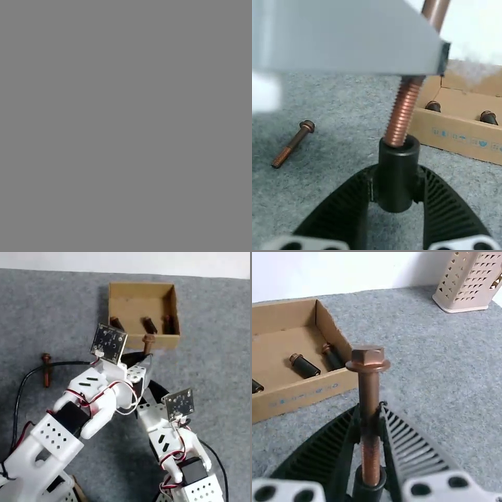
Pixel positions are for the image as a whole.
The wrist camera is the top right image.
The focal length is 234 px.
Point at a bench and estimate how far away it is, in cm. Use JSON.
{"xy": [315, 99], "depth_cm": 38.6}
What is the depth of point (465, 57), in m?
0.45
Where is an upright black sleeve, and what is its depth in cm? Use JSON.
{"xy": [399, 167], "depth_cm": 10.5}
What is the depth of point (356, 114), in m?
0.35
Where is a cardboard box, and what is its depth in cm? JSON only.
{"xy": [482, 144], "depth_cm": 25.6}
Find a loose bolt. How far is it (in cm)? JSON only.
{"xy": [292, 144], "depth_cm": 29.2}
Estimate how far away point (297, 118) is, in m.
0.34
